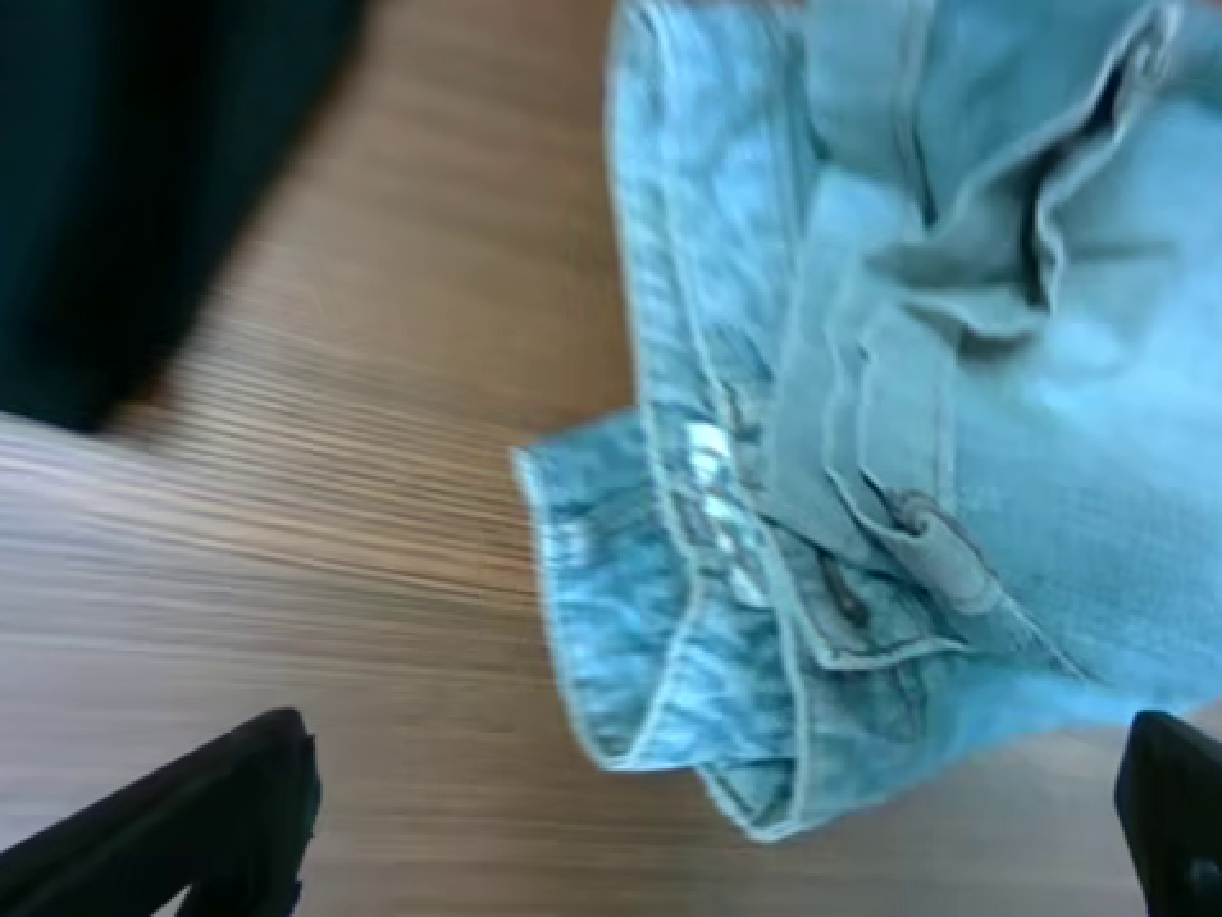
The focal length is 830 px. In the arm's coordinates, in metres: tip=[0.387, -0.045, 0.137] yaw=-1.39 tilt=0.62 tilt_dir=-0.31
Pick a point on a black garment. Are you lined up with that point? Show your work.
Black garment: at (103, 108)
Where the gripper would land if it went straight down: (561, 623)
Offset right in the picture ≈ -0.102 m
Offset up in the picture ≈ 0.113 m
Picture right, in the arm's axes = (cos(yaw), sin(yaw)) = (cos(-1.39), sin(-1.39)) = (0.180, -0.984)
Picture up, in the arm's axes = (-sin(yaw), cos(yaw)) = (0.984, 0.180)
Move = offset right × picture right + offset up × picture up = -0.102 × (0.180, -0.984) + 0.113 × (0.984, 0.180) = (0.093, 0.121) m
Target = tip + move = (0.387, -0.045) + (0.093, 0.121) = (0.480, 0.076) m
Distance to move = √(0.093² + 0.121²) = 0.153 m
Lined up (within 0.02 m)? 0.153 ≥ 0.02, so no
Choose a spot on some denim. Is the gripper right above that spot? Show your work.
Denim: at (987, 503)
Where the gripper would land if it went straight down: (561, 623)
Offset right in the picture ≈ 0.120 m
Offset up in the picture ≈ 0.034 m
Picture right, in the arm's axes = (cos(yaw), sin(yaw)) = (cos(-1.39), sin(-1.39)) = (0.180, -0.984)
Picture up, in the arm's axes = (-sin(yaw), cos(yaw)) = (0.984, 0.180)
Move = offset right × picture right + offset up × picture up = 0.120 × (0.180, -0.984) + 0.034 × (0.984, 0.180) = (0.055, -0.112) m
Target = tip + move = (0.387, -0.045) + (0.055, -0.112) = (0.442, -0.157) m
Distance to move = √(0.055² + (-0.112)²) = 0.125 m
Lined up (within 0.02 m)? 0.125 ≥ 0.02, so no
